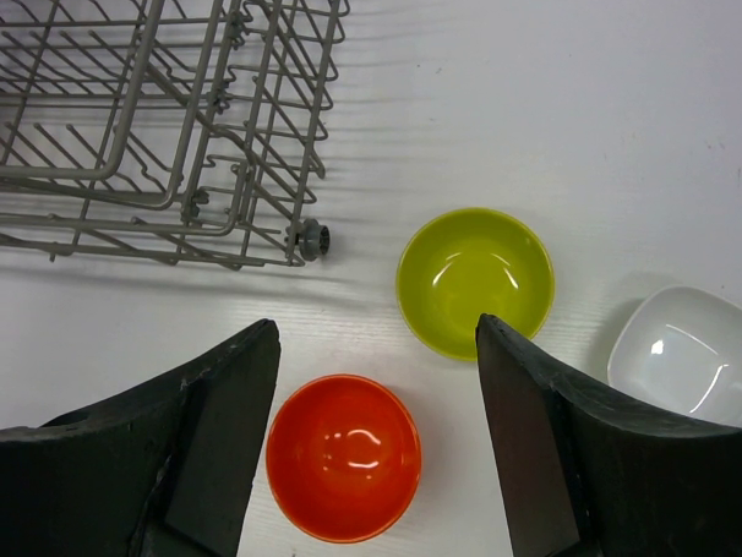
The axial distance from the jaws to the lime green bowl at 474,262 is 172 millimetres.
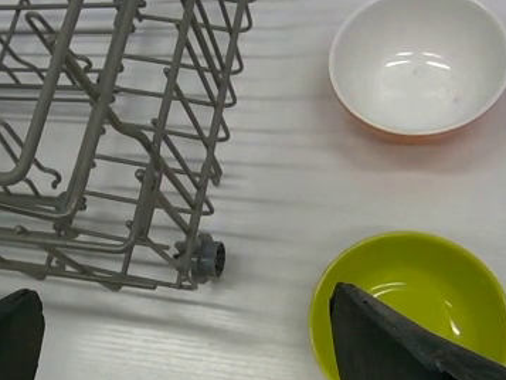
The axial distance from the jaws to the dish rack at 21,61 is 353 millimetres.
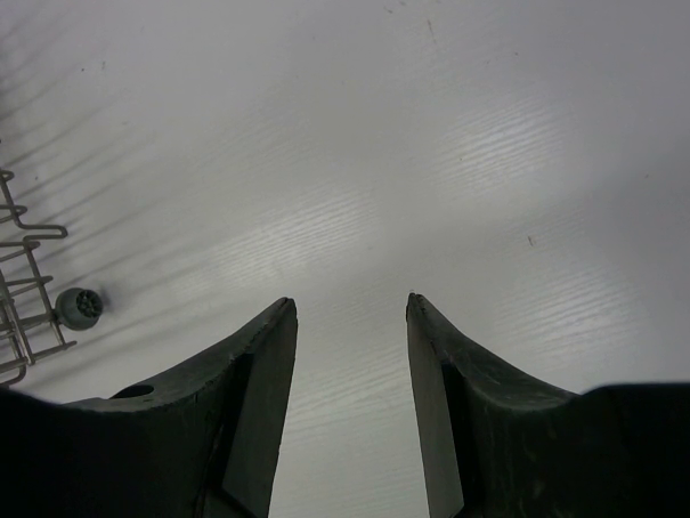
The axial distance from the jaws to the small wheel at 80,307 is 111 millimetres.
